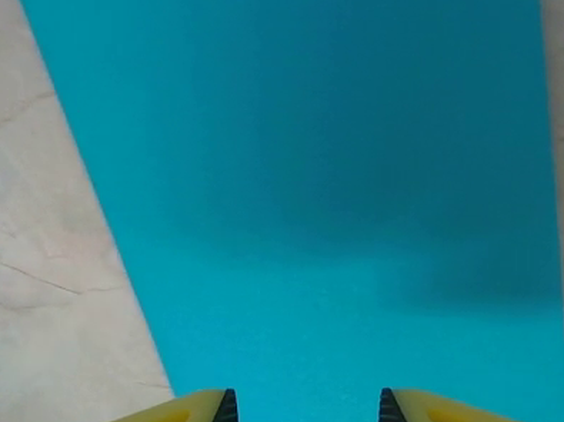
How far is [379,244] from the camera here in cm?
11.3

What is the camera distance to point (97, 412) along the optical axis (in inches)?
7.23

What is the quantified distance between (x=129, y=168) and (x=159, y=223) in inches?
0.57

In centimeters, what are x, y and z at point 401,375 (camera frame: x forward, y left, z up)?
(12.5, -2.7, -3.7)

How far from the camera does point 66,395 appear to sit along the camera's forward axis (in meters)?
0.187

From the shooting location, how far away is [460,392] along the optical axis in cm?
12.1

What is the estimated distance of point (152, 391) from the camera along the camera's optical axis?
16.6 cm

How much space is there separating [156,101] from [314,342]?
0.065 m

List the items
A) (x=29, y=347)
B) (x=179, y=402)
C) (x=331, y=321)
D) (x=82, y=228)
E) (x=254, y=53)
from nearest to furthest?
(x=179, y=402) < (x=254, y=53) < (x=331, y=321) < (x=82, y=228) < (x=29, y=347)

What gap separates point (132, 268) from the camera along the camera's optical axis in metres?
0.146

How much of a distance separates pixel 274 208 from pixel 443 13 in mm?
52

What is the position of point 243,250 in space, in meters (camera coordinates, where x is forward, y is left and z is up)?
(0.128, 0.009, -0.009)

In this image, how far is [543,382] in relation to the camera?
111 millimetres

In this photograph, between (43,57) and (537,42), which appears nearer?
(537,42)

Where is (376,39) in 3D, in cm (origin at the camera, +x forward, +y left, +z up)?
(9.5, -1.6, 2.9)

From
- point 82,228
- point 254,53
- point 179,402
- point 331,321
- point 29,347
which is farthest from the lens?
point 29,347

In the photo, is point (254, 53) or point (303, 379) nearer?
point (254, 53)

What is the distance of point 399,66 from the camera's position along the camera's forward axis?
0.314 feet

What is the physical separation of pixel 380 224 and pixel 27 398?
153mm

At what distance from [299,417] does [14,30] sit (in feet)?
0.379

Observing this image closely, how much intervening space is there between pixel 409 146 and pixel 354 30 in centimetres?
2.3

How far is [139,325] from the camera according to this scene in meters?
0.155

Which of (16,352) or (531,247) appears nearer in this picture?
(531,247)
